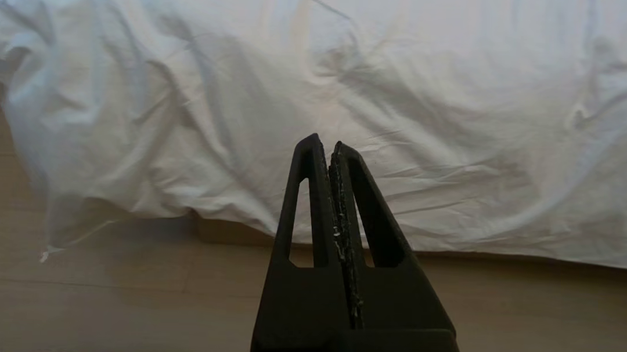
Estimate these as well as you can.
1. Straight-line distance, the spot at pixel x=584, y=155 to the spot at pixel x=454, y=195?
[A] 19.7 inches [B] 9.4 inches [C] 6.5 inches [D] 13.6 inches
[C] 6.5 inches
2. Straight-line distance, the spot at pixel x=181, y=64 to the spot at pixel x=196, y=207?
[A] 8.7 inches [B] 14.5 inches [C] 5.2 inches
[A] 8.7 inches
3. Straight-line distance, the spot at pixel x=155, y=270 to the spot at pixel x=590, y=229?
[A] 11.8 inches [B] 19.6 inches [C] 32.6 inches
[C] 32.6 inches
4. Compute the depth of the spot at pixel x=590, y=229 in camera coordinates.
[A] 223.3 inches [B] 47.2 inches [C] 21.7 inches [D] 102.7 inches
[C] 21.7 inches
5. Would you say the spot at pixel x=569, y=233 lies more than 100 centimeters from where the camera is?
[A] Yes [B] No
[B] No
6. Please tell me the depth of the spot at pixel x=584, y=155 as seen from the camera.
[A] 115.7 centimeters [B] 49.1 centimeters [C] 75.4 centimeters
[B] 49.1 centimeters
